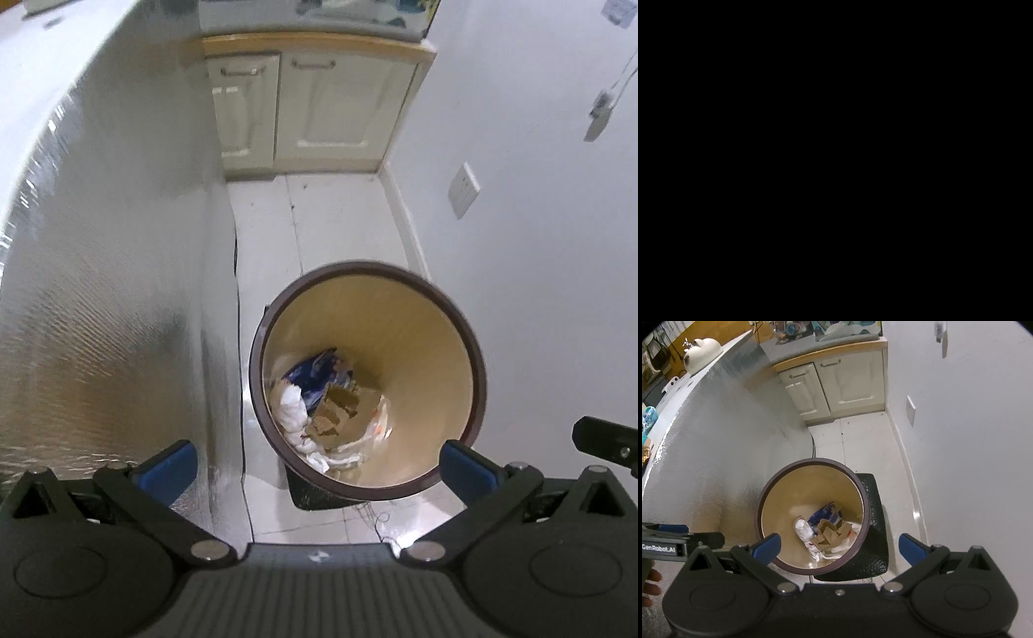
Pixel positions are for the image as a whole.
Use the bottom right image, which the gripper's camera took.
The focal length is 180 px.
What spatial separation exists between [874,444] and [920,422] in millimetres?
441

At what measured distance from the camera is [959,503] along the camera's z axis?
394 millimetres

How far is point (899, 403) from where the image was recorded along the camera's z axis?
2.514 ft

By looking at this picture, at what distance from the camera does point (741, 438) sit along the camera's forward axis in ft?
1.45

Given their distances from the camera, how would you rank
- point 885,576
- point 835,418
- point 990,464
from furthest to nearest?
point 835,418 → point 885,576 → point 990,464

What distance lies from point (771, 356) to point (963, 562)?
3.461 feet

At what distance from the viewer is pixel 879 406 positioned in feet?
3.45

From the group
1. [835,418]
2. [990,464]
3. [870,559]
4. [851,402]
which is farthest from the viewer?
[835,418]

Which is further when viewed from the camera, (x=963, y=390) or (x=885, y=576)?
(x=885, y=576)

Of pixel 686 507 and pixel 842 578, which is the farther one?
pixel 842 578

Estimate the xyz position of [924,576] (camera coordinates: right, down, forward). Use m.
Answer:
(0.033, 0.034, 0.061)

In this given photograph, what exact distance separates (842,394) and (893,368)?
354 millimetres

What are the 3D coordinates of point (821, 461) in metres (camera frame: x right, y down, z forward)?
(-0.045, -0.064, 0.393)

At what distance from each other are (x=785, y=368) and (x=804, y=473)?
2.156ft

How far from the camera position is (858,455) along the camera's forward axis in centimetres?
99.4

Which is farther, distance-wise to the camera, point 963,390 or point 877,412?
point 877,412

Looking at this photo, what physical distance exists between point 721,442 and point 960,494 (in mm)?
607

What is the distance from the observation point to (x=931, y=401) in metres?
0.43

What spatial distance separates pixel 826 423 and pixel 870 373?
447mm

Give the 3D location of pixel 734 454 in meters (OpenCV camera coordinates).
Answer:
(-0.282, -0.095, 0.413)

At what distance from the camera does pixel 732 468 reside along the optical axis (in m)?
0.40

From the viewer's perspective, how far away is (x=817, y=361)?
2.357 feet

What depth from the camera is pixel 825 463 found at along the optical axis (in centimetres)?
39.1
